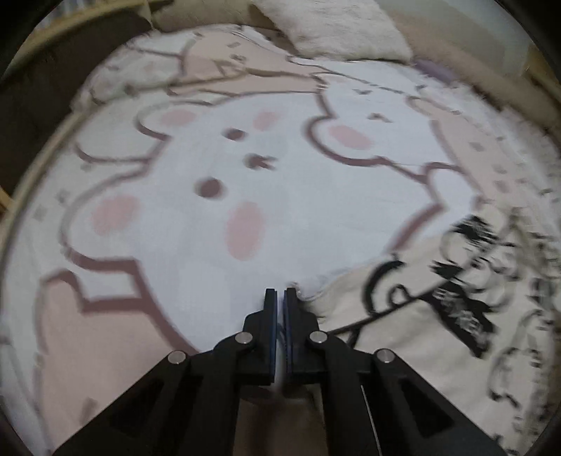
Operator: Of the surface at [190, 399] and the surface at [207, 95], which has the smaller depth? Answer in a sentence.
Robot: In the depth comparison of the surface at [190, 399] and the surface at [207, 95], the closer one is the surface at [190, 399].
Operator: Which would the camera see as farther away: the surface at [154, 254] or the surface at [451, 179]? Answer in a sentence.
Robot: Of the surface at [154, 254] and the surface at [451, 179], the one with the larger depth is the surface at [451, 179].
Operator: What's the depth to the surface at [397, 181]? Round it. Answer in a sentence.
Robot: The range from the camera to the surface at [397, 181] is 17 centimetres.
